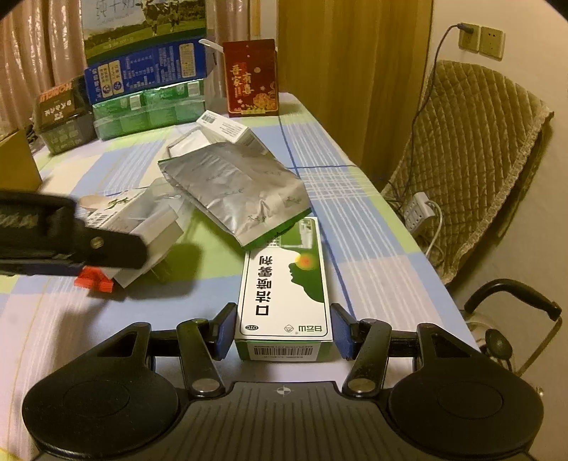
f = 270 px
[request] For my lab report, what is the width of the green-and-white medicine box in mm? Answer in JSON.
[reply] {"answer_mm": 49}
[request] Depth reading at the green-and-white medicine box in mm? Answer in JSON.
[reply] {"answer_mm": 152}
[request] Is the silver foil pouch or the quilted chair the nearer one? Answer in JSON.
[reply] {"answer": "silver foil pouch"}
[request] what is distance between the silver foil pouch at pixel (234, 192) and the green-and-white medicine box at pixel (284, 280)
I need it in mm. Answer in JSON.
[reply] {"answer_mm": 90}
